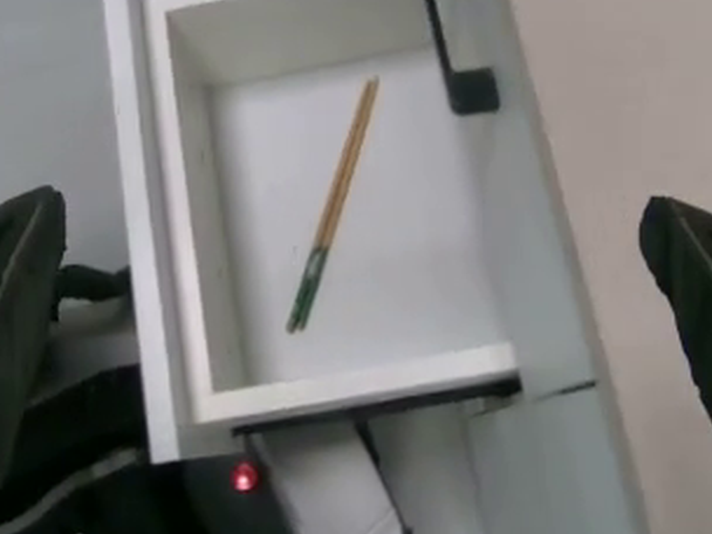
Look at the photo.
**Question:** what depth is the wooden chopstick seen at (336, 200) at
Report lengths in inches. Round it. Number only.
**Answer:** 27

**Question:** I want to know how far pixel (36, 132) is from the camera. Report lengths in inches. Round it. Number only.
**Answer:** 44

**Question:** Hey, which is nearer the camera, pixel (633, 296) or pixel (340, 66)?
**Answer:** pixel (633, 296)

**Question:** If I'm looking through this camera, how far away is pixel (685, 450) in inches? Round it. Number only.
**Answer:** 9

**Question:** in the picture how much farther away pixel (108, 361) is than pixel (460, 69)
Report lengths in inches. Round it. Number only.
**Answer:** 17

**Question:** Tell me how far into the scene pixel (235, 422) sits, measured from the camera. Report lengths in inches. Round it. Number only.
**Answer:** 22

